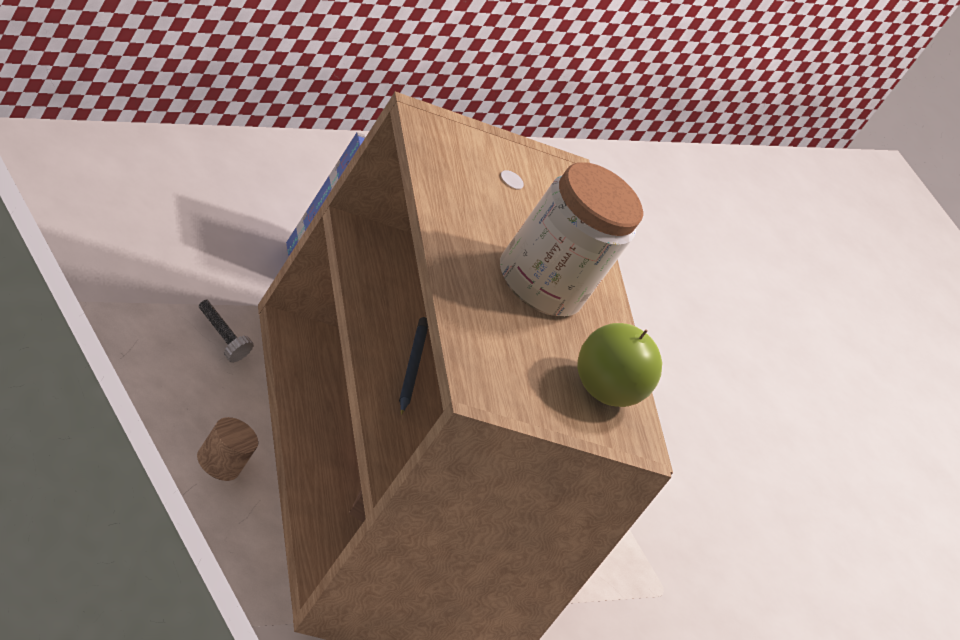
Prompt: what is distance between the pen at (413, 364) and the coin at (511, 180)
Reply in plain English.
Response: Going straight from the pen at (413, 364) to the coin at (511, 180) covers 0.6 ft.

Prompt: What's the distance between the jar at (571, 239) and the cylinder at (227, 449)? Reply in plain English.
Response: The cylinder at (227, 449) lies at a distance from the jar at (571, 239) of about 1.2 ft.

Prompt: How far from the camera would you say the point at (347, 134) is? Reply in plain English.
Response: The distance from the camera to the point at (347, 134) comes out to 9.5 ft.

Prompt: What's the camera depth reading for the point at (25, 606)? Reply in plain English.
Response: The depth of the point at (25, 606) is 6.8 ft.

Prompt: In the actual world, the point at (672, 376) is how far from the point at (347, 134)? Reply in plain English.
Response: The point at (347, 134) lies at a distance from the point at (672, 376) of about 1.5 ft.

